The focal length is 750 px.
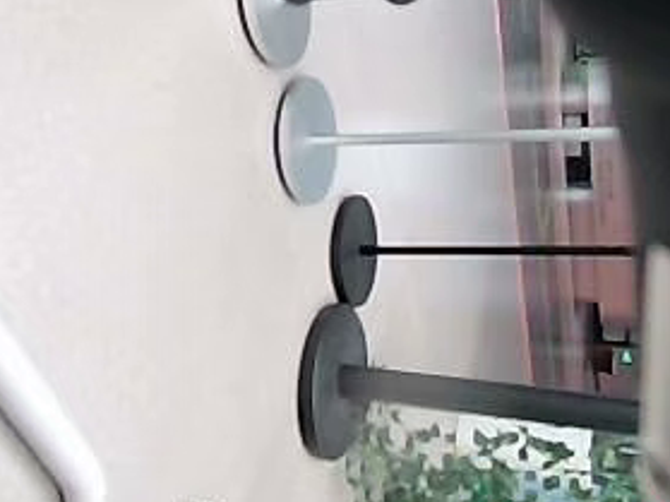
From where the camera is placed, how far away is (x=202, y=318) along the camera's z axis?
1.07 m

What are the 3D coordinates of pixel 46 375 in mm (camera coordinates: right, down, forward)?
(-300, 127, 821)

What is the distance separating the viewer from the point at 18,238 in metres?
0.78

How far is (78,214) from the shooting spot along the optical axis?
0.86m

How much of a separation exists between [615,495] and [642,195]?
132.9 cm

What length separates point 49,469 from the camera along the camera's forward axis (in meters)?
0.80

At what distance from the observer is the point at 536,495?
4.423 feet

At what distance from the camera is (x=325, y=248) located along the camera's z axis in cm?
146.0

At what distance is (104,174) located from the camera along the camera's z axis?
89.6 cm

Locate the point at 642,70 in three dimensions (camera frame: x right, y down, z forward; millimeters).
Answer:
(30, -18, 70)

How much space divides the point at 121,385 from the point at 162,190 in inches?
9.77

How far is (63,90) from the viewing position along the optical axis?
83.6 cm

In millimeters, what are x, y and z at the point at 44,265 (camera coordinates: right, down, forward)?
(-304, 12, 814)

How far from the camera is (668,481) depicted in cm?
10.1
